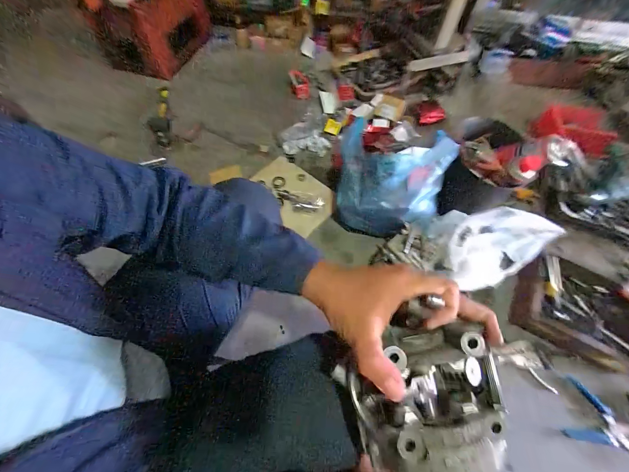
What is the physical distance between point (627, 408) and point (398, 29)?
67.91 inches

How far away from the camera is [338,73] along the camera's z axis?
1259 millimetres

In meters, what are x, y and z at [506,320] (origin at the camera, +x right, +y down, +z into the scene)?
(0.517, 0.227, 0.726)

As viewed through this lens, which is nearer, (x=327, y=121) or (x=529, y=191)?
(x=529, y=191)

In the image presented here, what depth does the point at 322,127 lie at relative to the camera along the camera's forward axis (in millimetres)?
1124

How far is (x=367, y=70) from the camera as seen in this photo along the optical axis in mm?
1262

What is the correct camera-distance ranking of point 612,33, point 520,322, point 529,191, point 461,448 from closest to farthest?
1. point 461,448
2. point 520,322
3. point 529,191
4. point 612,33

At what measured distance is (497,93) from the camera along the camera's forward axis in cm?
131.7

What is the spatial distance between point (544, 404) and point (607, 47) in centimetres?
155.9

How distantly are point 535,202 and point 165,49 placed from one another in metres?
1.20

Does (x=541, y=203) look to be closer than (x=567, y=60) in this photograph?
Yes

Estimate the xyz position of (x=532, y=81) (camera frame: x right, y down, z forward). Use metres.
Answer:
(1.017, -0.719, 1.263)

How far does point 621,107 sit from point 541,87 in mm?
306

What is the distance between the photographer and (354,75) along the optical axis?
1.26 metres

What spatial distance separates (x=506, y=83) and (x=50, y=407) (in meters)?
1.75

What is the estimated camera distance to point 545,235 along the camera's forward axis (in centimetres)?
62.8

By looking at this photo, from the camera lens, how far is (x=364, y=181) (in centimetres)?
71.9

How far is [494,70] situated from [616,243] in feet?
2.84

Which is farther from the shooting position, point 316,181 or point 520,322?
point 316,181

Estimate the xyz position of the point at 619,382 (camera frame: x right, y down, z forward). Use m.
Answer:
(0.731, 0.350, 0.647)

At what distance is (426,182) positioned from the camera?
68.4 cm

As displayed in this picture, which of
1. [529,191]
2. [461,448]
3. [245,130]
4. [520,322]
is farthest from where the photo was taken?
[245,130]

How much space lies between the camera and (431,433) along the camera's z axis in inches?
7.86
